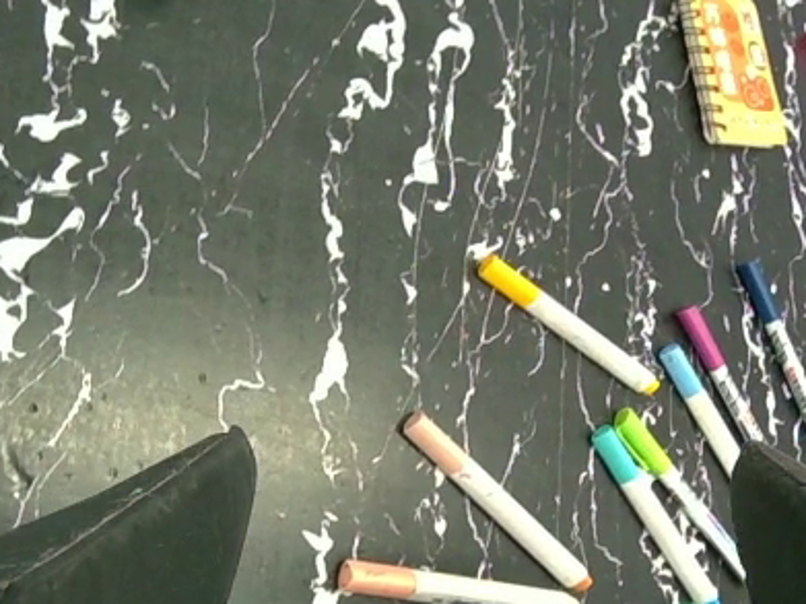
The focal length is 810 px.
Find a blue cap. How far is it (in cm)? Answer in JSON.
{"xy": [673, 357], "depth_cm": 45.1}
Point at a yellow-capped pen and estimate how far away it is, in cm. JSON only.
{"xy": [499, 275], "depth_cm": 38.6}
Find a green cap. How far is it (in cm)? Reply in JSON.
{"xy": [631, 429], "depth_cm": 42.2}
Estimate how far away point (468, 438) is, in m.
0.371
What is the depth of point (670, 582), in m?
0.435
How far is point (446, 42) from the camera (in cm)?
39.9
